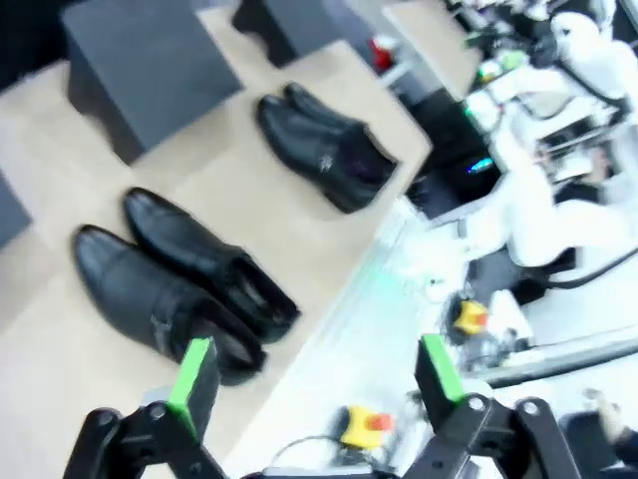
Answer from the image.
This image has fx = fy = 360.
**Depth of the spot at pixel column 350, row 447 from the viewer? Measure in cm.**
About 65.7 centimetres from the camera.

**Depth estimate for the spot at pixel column 303, row 213, please. Measure in cm.**
Estimated at 61.3 centimetres.

**Which sits in front relative to the camera, the spot at pixel column 150, row 346 or the spot at pixel column 375, row 304?**
Pretty sure it's the spot at pixel column 150, row 346.

**depth from camera for the spot at pixel column 306, row 462
Measure in cm.**
It's 60.2 centimetres away.

**Measure the spot at pixel column 350, row 447 to the spot at pixel column 375, row 304, straight line. Measure in cm.**
Somewhere around 33.7 centimetres.

**Who's closer to the camera, the spot at pixel column 482, row 120 or the spot at pixel column 368, row 342?**
The spot at pixel column 368, row 342 is nearer.

